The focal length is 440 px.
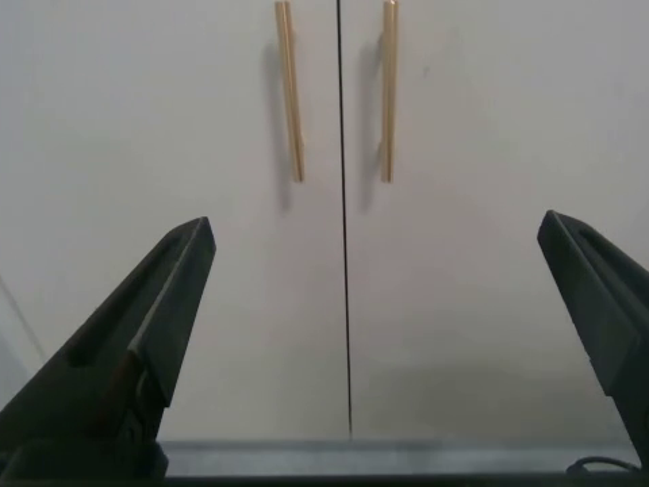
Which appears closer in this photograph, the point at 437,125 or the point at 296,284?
the point at 437,125

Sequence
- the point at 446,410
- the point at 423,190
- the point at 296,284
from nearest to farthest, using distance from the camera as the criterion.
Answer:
the point at 423,190 → the point at 296,284 → the point at 446,410

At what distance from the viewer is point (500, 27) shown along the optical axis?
1.105ft

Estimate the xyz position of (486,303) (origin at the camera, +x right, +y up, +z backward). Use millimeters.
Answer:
(188, -70, -506)

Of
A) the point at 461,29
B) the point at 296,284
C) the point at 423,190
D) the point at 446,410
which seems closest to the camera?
the point at 461,29

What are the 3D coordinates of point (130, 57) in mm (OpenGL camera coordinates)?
(-155, 149, -361)

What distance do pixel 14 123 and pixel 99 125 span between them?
74mm

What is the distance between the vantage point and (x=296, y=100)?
35.5cm

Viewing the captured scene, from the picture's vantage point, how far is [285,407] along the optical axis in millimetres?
638

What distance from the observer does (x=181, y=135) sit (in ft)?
1.310

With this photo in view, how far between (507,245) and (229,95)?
0.311 metres

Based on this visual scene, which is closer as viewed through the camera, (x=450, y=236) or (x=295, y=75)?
(x=295, y=75)

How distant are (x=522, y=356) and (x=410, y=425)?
0.679ft

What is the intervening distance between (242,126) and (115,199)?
152 millimetres

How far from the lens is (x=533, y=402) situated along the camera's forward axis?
616mm

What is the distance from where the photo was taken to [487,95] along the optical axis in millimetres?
368

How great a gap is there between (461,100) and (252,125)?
181mm

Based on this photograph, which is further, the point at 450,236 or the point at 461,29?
the point at 450,236

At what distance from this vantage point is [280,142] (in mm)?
399

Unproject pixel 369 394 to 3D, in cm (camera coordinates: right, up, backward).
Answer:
(6.3, -21.1, -61.5)

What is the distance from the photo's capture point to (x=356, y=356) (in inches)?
22.36

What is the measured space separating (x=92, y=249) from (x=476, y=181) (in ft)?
1.309

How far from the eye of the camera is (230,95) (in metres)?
0.376
